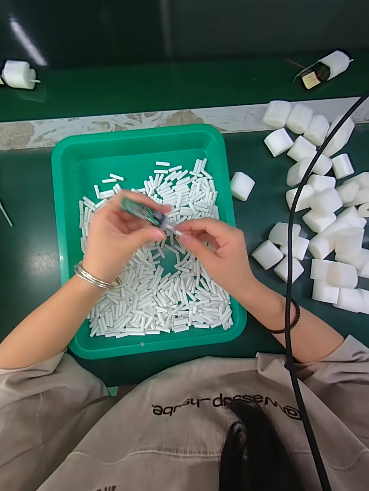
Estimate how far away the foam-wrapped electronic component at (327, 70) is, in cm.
32.9
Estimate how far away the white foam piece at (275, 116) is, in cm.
31.2
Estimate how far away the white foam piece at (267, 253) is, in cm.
29.9
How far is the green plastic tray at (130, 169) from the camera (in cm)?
28.3
